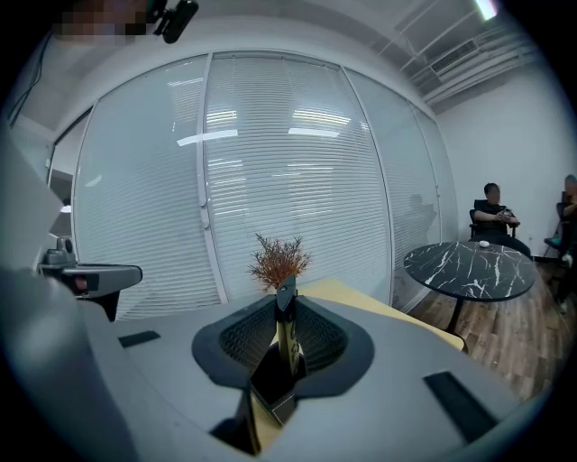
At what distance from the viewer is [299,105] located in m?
0.658

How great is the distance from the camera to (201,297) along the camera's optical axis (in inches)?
21.82

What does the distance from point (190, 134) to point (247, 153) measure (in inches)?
12.88

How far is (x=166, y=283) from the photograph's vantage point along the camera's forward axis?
50.6 centimetres

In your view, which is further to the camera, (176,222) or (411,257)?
(411,257)

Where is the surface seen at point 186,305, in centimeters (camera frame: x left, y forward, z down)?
(51.2, 53.1, 37.9)

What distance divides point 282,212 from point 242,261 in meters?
0.297

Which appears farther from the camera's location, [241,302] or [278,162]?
[278,162]

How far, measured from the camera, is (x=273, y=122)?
626 millimetres

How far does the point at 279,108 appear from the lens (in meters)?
0.631

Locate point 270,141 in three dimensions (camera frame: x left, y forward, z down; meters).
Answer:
(0.092, 0.626, -0.454)

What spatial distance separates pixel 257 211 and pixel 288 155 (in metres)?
0.333

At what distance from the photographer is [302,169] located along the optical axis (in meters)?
0.668

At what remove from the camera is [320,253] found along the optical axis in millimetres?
702

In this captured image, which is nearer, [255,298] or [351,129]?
[255,298]

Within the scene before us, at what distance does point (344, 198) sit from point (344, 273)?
44.0 centimetres

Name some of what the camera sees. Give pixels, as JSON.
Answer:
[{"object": "slim dark remote control", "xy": [287, 337]}]

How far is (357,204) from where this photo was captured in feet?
2.480
